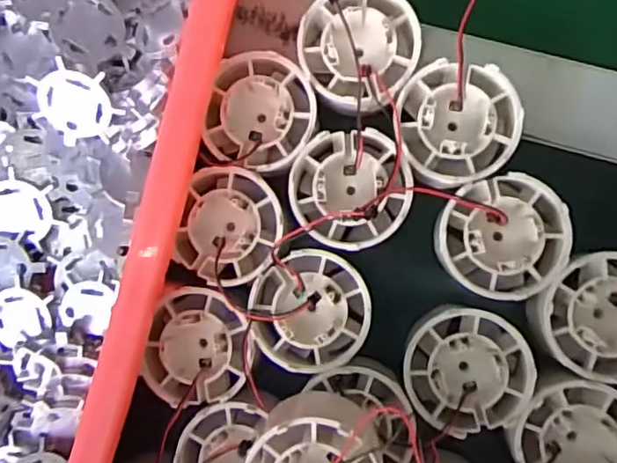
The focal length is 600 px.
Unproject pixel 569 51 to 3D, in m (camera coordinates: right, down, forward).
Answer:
(0.163, -0.113, 0.376)

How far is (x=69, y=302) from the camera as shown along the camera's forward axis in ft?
0.927

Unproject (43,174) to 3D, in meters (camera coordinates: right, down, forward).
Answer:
(-0.127, -0.027, 0.284)

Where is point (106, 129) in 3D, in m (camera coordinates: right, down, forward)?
(-0.095, -0.047, 0.276)

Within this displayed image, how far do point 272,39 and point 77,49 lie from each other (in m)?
0.093

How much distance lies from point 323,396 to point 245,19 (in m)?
0.187

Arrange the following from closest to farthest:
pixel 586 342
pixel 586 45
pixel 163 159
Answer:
pixel 163 159, pixel 586 342, pixel 586 45

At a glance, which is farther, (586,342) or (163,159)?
(586,342)

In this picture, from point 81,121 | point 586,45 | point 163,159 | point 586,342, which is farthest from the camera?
point 586,45

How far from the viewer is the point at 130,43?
0.272 meters

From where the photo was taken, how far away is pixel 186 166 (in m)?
0.225

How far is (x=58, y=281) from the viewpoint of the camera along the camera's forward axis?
28.4 centimetres

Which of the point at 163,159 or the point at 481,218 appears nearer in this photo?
the point at 163,159

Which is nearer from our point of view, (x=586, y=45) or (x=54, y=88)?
(x=54, y=88)

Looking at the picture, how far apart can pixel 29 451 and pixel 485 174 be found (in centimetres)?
24.3

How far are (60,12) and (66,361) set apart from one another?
0.159m

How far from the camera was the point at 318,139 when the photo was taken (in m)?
0.256

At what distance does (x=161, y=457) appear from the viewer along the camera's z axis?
0.853ft

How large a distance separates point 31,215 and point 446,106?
20.1cm

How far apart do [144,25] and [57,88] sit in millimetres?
50

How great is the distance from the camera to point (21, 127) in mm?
284

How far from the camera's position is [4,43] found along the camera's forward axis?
10.96 inches

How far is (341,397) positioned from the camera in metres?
0.252
